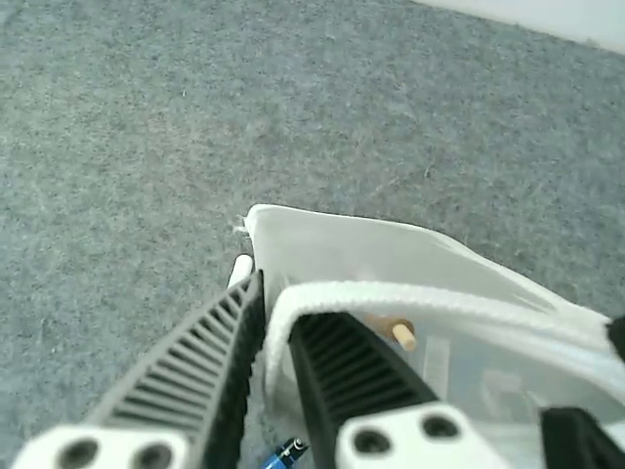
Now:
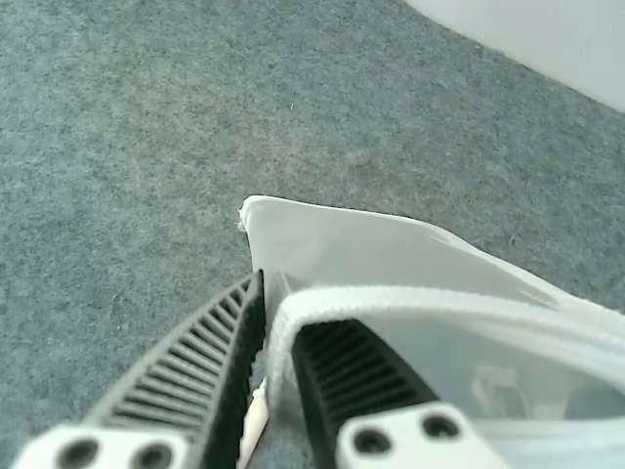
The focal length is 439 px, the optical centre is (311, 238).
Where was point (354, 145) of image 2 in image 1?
[255, 117]
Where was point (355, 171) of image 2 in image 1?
[259, 142]
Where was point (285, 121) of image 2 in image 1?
[180, 109]
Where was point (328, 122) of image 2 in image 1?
[223, 100]
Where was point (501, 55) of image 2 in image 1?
out of view
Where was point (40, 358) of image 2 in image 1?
out of view
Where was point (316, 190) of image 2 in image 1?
[225, 169]
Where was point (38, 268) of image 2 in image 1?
out of view
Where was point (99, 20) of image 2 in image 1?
out of view
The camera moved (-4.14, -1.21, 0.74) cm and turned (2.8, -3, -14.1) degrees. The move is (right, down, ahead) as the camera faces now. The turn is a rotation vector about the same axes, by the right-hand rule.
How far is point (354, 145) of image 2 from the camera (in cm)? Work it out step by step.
In image 1: (255, 117)
Lens distortion: small
Without the rotation = (255, 117) rotated by (-2.8, 3, 14.1) degrees = (307, 133)
Parallax in x = 307 - 354 = -47 px
Pixels from centre = 307 - 311 = -4 px
Depth = (focal length * move right - pixels from centre * move ahead) / parallax = (439 * (-4.14) - (-4) * 0.74) / (-47) = (-1817.46 - (-2.96)) / (-47) = -1814.5 / (-47) = 38.6 cm
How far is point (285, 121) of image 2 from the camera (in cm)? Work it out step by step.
In image 1: (180, 109)
Lens distortion: small
Without the rotation = (180, 109) rotated by (-2.8, 3, 14.1) degrees = (238, 109)
Parallax in x = 238 - 285 = -47 px
Pixels from centre = 238 - 311 = -73 px
Depth = (focal length * move right - pixels from centre * move ahead) / parallax = (439 * (-4.14) - (-73) * 0.74) / (-47) = (-1817.46 - (-54.02)) / (-47) = -1763.44 / (-47) = 37.5 cm
